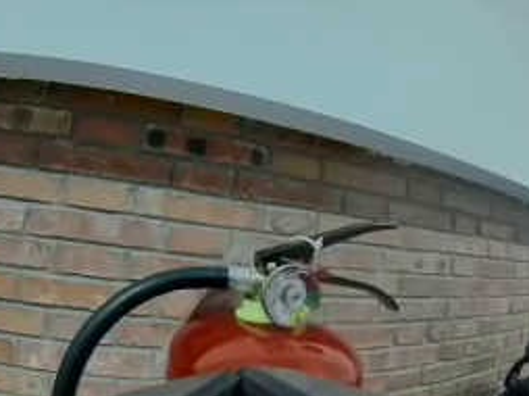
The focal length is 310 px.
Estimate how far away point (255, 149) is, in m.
0.605
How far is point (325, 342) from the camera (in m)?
0.182
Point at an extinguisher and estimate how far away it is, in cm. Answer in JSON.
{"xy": [255, 311], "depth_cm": 18.5}
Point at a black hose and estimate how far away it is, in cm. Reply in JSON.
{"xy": [171, 280], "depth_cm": 17.6}
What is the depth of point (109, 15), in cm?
39.3
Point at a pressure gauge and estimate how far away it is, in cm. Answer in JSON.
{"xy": [292, 292], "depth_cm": 17.7}
